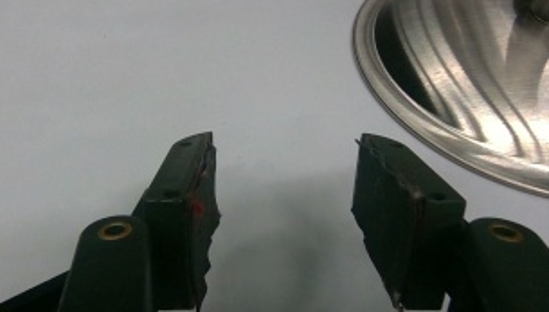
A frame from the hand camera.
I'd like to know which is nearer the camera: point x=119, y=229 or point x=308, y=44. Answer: point x=119, y=229
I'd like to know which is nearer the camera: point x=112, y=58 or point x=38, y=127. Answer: point x=38, y=127
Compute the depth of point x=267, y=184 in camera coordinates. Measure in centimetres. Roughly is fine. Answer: 13
